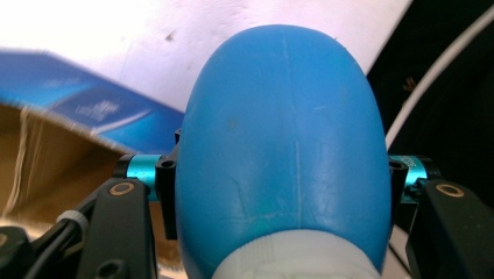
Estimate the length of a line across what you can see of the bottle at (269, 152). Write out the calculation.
Real size: about 6.0 cm
Endpoints: (178, 152), (386, 152)
Size in the image = 386 - 178 = 208 px
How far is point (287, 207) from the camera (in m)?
0.061
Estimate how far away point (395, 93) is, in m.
0.423
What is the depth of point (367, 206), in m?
0.064
